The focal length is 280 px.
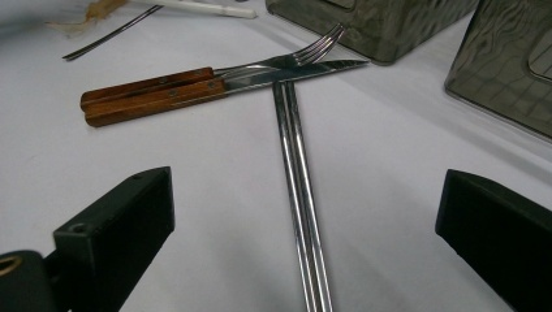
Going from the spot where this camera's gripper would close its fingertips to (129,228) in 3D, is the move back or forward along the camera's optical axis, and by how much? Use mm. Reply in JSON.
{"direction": "back", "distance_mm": 47}

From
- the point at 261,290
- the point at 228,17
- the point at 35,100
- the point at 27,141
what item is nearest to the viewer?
the point at 261,290

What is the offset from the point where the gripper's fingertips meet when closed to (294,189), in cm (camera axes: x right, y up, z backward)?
(0.1, -1.1, -3.7)

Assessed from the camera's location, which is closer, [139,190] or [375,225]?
[139,190]

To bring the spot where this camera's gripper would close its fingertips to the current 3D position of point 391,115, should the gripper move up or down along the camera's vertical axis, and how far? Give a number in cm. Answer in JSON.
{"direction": "up", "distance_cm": 3.2}

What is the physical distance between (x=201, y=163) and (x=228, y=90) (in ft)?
0.201

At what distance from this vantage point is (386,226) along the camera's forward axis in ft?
0.433

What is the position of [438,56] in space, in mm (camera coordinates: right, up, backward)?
(124, 76, -214)

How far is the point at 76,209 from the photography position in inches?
6.07

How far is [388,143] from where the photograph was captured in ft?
0.538

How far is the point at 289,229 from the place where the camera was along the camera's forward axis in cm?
13.5

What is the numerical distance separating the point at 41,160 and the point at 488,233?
236 millimetres

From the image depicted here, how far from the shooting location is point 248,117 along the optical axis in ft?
0.618

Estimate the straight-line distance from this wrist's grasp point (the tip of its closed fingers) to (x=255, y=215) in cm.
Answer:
4.2

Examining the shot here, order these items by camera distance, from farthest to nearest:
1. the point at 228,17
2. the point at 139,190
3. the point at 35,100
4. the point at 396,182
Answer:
the point at 228,17 > the point at 35,100 > the point at 396,182 > the point at 139,190

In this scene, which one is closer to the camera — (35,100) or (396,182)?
(396,182)

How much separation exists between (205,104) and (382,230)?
14.1 cm

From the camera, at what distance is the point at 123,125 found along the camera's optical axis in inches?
7.72

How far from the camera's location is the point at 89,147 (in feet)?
0.609

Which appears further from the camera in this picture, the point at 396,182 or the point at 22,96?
the point at 22,96

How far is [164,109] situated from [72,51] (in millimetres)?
159

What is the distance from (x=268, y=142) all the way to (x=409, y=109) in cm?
9.2

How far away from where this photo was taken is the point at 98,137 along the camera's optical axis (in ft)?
0.626

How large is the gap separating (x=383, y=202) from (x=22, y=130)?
24.9 cm

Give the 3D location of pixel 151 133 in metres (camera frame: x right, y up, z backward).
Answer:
(-0.083, 0.015, -0.188)

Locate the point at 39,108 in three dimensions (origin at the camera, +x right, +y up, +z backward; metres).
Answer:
(-0.185, 0.037, -0.220)

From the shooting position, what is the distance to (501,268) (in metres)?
0.070
